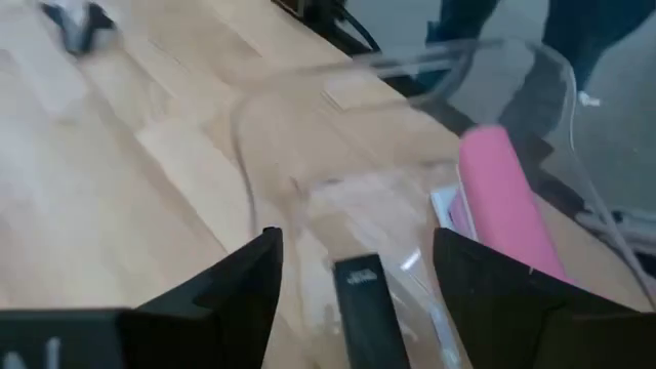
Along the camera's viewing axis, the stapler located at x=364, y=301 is 187 mm out.
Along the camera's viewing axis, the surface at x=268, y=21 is 353 mm out.
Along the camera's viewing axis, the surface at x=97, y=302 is 236 mm out.
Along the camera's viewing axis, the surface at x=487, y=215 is 173 mm out.
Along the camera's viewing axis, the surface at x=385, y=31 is 318 mm out.
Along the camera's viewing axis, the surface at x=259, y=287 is 80 mm out.
